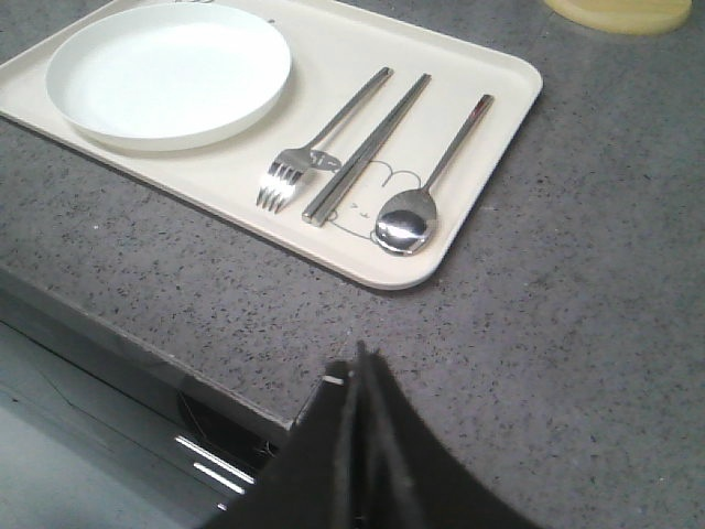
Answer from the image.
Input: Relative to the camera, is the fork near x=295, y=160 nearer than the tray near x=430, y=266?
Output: Nope
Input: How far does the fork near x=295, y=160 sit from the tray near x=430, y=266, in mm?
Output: About 120mm.
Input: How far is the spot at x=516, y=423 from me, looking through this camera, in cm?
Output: The depth is 27.2cm.
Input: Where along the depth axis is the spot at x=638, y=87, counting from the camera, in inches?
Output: Somewhere near 18.0in.
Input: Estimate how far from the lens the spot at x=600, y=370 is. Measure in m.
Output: Estimated at 0.291m.
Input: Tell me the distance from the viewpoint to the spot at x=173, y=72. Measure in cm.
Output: Roughly 44.3cm from the viewpoint.
